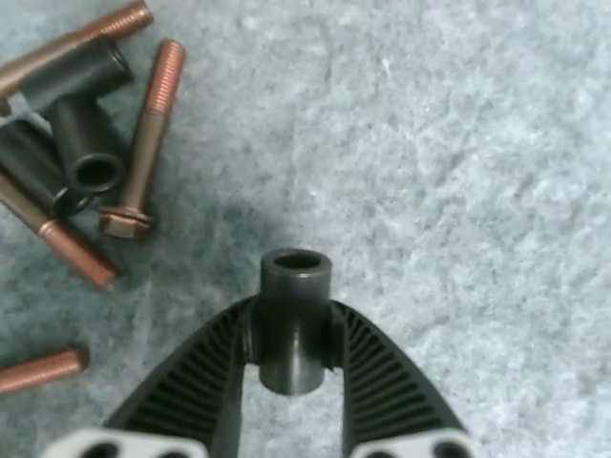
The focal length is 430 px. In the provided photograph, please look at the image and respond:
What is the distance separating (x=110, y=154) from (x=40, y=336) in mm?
71

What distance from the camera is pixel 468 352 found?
145 mm

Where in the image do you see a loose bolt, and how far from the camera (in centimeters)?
(144,133), 15.2 centimeters

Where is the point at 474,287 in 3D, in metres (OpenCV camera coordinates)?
(0.054, 0.020, 0.148)

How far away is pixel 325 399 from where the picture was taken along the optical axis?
0.146 metres

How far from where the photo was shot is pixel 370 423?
0.082 metres

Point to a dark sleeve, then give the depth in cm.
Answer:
(297, 277), 10.6 cm

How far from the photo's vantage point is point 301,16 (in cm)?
16.3

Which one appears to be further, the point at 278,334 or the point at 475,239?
the point at 475,239

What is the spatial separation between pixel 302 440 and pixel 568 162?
0.132m

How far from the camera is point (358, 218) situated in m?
0.152

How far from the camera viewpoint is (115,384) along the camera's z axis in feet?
0.492

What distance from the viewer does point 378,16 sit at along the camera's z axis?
161mm

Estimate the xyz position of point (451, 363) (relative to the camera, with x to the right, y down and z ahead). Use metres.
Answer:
(0.045, 0.045, 0.145)

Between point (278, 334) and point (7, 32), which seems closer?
point (278, 334)

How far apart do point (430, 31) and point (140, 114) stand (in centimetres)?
10.9

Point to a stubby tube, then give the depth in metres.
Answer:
(92,162), 0.141 metres

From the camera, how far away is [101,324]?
0.152m

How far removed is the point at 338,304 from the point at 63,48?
0.441 ft

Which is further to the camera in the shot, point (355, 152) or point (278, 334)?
point (355, 152)
